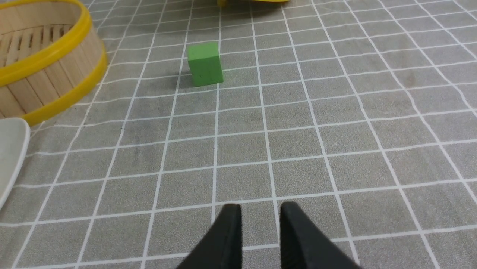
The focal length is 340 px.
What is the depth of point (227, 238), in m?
0.09
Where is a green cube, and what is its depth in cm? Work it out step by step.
Position in the image: (202, 52)
Opposite edges: (201, 43), (208, 84)
Size in pixels = √((208 - 201)² + (84 - 43)²) = 42 px
Actual size ≈ 4.9 cm
Depth = focal length · actual size / size in pixels = 340 · 4.9 / 42 = 39.7 cm
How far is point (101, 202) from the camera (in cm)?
28.7
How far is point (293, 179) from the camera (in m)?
0.28
